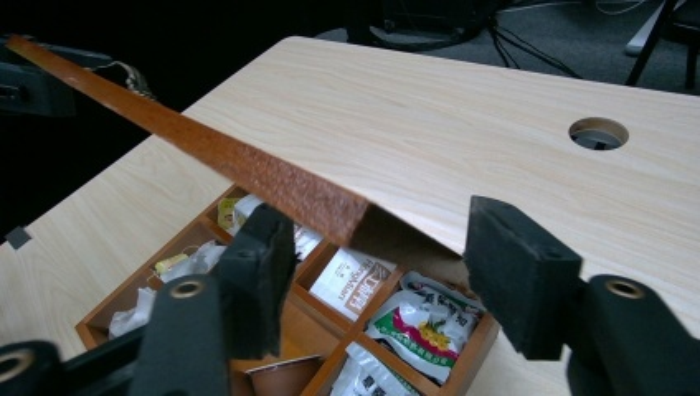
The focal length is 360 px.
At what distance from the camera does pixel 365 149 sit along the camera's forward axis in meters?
0.416

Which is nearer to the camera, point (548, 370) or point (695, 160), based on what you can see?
point (548, 370)

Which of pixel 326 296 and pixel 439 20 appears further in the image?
pixel 439 20

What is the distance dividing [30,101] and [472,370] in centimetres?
29.0

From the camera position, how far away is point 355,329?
22.5 cm

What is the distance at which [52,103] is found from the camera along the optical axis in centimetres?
19.2

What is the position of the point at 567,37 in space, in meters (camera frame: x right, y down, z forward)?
(0.893, -0.659, 1.461)

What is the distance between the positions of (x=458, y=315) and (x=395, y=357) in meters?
0.048

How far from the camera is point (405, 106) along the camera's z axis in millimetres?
450

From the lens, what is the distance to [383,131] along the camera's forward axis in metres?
0.428

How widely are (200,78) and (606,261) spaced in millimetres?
1072

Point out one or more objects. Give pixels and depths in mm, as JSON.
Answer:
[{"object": "sachets", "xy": [421, 317], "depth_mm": 226}]

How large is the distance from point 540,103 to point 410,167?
166 mm

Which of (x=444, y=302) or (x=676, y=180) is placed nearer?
(x=444, y=302)

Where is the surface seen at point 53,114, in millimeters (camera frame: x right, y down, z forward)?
(-161, -45, 194)

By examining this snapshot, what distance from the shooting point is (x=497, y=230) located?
0.274ft

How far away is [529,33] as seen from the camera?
1544 millimetres

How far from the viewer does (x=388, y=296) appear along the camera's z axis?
23.9cm
